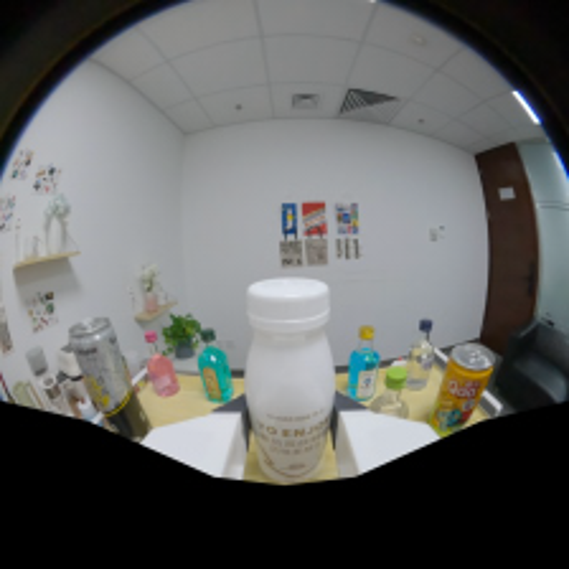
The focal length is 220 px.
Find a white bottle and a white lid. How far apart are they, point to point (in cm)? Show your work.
White bottle: at (288, 374), depth ≈ 8.5 cm
White lid: at (275, 306), depth ≈ 7.9 cm
Gap in the image plane ≈ 2.9 cm
Depth gap = 8.5 − 7.9 = 0.6 cm
Straight-line distance = √(gap in the image plane² + depth gap²) = √(2.9² + 0.6²) = 3.0 cm
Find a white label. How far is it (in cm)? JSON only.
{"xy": [367, 379], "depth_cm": 23.8}
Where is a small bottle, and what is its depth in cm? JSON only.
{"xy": [364, 361], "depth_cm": 24.0}
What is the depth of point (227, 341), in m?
2.098
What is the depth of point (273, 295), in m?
0.079
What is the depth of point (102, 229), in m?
0.885
